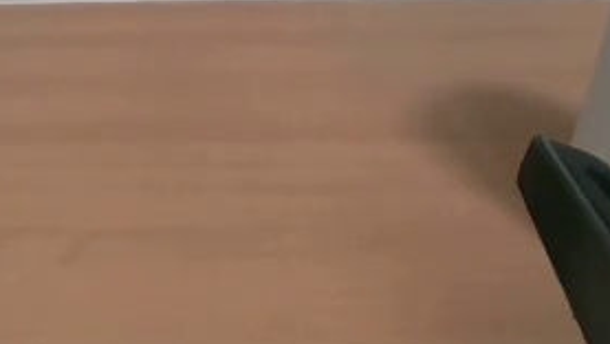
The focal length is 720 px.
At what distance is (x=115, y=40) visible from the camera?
2.373ft

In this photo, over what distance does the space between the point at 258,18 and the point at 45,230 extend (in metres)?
0.42

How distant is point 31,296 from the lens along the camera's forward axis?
0.39 metres

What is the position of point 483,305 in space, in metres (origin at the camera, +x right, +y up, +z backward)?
(0.096, -0.074, -0.412)

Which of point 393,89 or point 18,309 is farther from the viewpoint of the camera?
point 393,89

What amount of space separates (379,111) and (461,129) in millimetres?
66

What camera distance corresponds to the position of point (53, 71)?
2.143 feet

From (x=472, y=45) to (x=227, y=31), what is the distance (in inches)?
9.68

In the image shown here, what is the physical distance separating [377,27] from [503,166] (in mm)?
290

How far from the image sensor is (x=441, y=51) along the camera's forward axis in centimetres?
73.3

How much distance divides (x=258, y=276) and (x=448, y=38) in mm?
432

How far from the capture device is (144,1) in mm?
827

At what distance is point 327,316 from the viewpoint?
396 mm

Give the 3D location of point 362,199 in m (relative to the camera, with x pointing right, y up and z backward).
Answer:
(0.036, -0.019, -0.496)

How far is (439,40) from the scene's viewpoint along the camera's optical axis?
75.7 cm

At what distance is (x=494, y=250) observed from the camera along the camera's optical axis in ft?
1.50

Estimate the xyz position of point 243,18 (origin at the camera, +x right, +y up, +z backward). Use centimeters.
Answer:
(-7.1, 16.8, -79.5)

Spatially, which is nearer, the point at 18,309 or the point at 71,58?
the point at 18,309

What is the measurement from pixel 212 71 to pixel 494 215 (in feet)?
0.98

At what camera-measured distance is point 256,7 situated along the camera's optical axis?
0.82 metres
